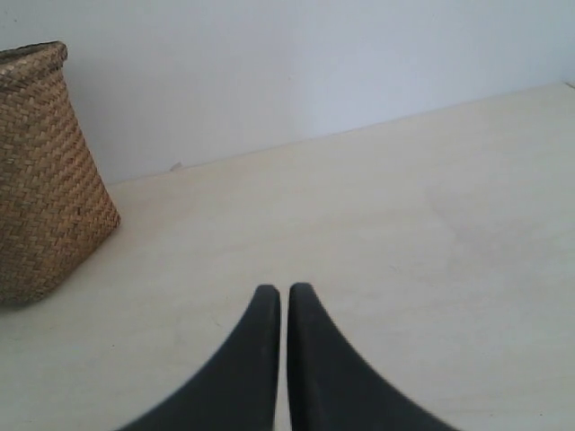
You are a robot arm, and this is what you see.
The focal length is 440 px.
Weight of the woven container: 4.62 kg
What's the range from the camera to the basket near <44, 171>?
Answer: Approximately 0.474 metres.
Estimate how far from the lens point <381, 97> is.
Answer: Approximately 0.678 metres.
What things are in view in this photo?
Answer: A brown woven basket, a pale tabletop, a plain light wall and the dark fingers of a gripper are in view.
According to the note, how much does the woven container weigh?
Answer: The woven container weighs 4.62 kg.
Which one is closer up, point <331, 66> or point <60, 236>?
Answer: Point <60, 236>.
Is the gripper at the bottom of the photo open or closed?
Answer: Closed, or very nearly
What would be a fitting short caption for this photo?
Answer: Gripper facing a nearly bare table
